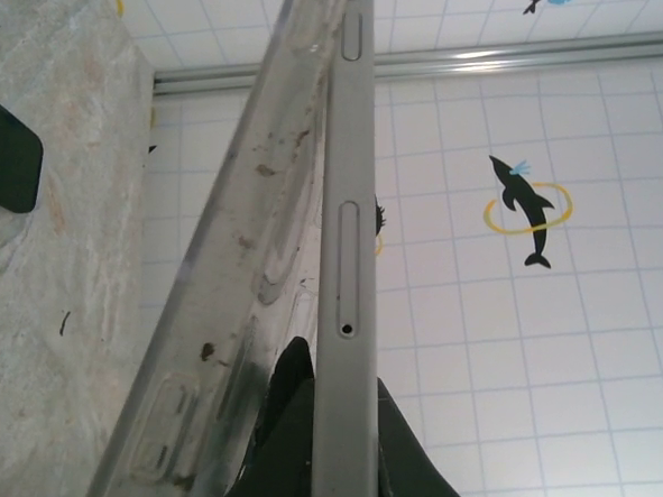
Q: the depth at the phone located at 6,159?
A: 34.8cm.
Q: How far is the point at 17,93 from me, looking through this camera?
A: 37.7cm.
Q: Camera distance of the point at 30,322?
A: 37.5cm.
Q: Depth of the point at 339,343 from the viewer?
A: 7.2cm.
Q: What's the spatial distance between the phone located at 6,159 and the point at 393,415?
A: 39.7cm.
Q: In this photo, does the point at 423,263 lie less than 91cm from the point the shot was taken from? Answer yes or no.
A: Yes.
